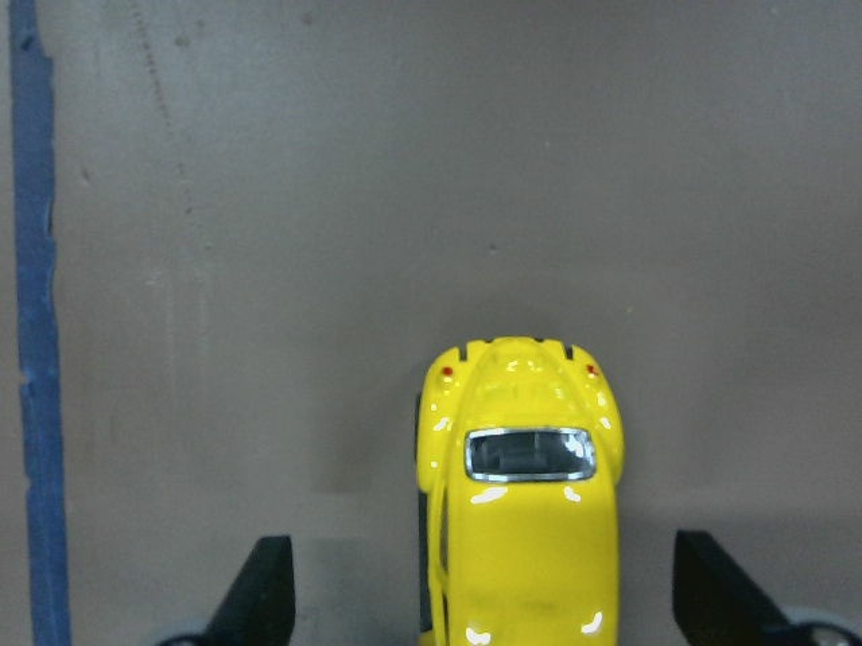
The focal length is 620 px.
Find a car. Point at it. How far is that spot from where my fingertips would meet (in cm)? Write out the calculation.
Where the fingertips would meet: pixel (481, 552), depth ≈ 16.0 cm
Car: pixel (521, 447), depth ≈ 13.0 cm
Ahead = object depth - fingertip depth = 13.0 - 16.0 = -3.0 cm
Right of the fingertips ≈ 0.6 cm
Down from the fingertips ≈ -3.3 cm
Total distance = sqrt(ahead^2 + right^2 + down^2) = sqrt((-3.0)^2 + 0.6^2 + (-3.3)^2) = 4.5 cm
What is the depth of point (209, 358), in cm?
15.7
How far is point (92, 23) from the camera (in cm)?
14.9
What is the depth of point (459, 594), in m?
0.126
